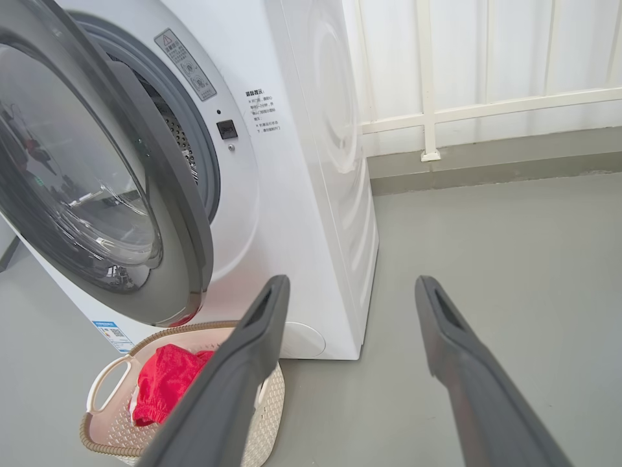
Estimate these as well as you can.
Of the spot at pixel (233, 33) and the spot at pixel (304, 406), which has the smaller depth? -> spot at pixel (233, 33)
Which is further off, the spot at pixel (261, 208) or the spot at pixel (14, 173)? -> spot at pixel (14, 173)
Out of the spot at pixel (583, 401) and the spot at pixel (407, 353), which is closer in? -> spot at pixel (583, 401)
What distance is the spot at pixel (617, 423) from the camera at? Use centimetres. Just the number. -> 39.1
